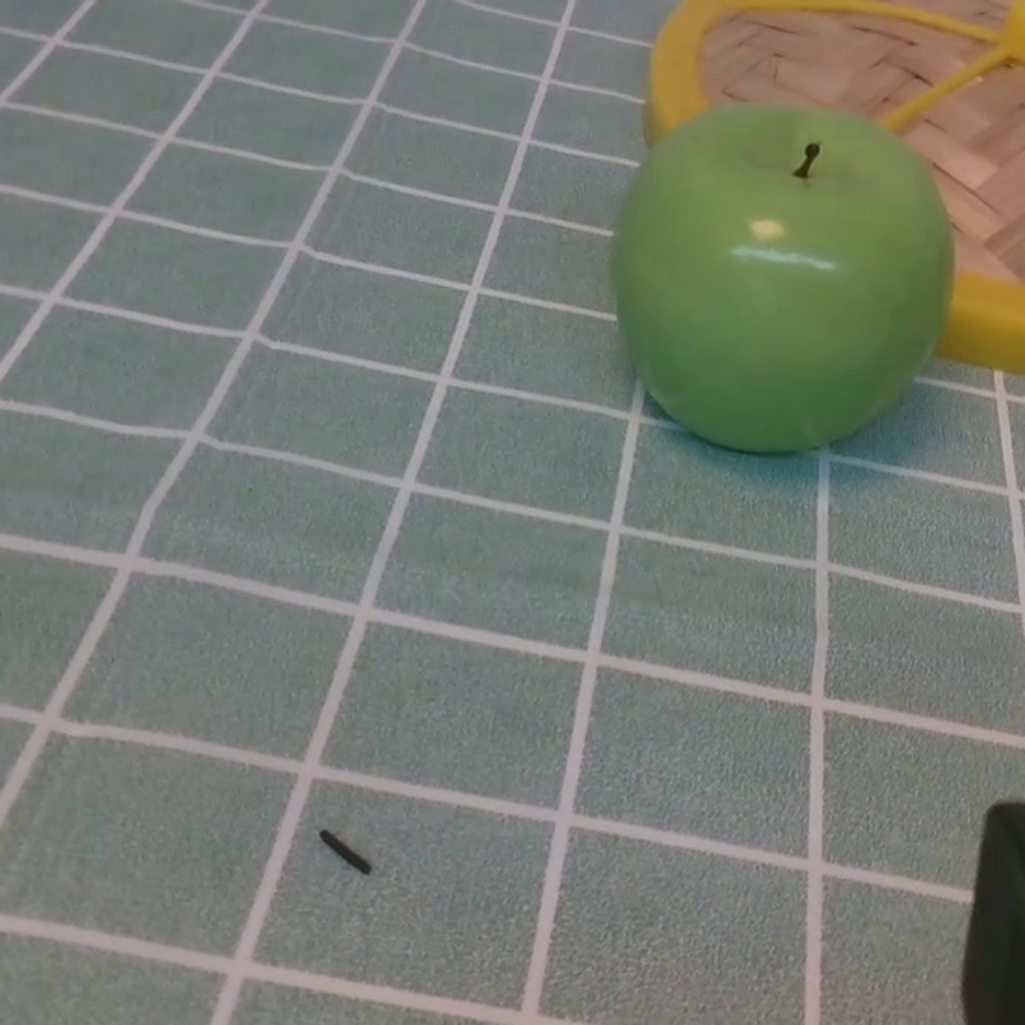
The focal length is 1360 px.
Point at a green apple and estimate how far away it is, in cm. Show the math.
Location: (779, 258)
Endpoints: (782, 106), (782, 452)
Size in the image = 452 − 106 = 346 px
True size ≈ 7.6 cm
Distance from the camera = focal length × true size ÷ size in the image = 1360 × 7.6 ÷ 346 = 29.9 cm
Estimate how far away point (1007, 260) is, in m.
0.37
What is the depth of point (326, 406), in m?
0.32
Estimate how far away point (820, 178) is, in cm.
28.9
